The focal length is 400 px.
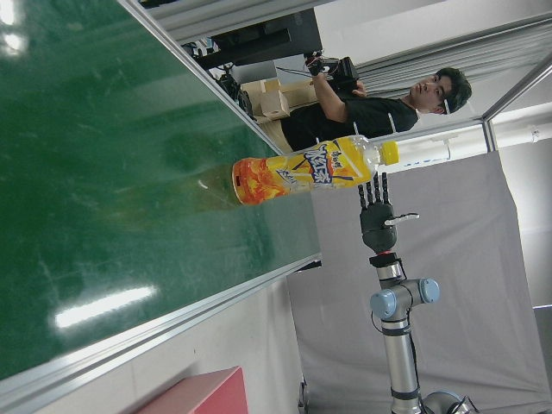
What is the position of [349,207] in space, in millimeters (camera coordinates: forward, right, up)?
(1625, 296, -3)

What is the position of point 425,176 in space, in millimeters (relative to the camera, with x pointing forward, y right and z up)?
(1577, 588, 120)

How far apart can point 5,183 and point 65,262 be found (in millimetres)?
49

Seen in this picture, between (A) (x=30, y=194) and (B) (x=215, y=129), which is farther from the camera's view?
(B) (x=215, y=129)

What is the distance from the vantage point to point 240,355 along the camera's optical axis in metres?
0.990

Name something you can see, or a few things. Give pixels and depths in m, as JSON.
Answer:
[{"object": "bottle", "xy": [310, 168], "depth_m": 0.541}, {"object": "person", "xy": [362, 107], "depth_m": 1.727}]

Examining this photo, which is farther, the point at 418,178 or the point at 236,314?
the point at 418,178

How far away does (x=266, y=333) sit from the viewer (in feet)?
4.099

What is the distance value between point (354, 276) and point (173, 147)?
1.348 m

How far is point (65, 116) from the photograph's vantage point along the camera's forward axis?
223 mm

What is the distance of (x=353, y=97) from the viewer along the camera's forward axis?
2.060 metres

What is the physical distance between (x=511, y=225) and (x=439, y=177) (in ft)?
1.058

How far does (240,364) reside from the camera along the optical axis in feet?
3.213

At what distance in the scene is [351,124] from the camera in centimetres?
173.1

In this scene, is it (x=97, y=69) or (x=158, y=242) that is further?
(x=158, y=242)

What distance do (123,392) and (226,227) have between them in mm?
293

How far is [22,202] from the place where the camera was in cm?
18.3

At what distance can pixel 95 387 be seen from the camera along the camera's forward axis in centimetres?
50.1
